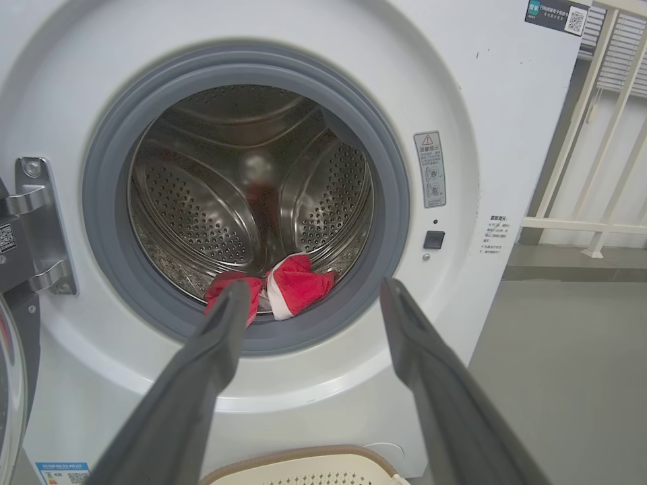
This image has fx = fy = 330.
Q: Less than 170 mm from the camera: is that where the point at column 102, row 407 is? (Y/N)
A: N.
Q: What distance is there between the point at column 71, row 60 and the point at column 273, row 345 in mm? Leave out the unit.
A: 346
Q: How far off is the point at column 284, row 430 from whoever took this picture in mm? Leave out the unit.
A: 441
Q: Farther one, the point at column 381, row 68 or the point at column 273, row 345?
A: point at column 273, row 345
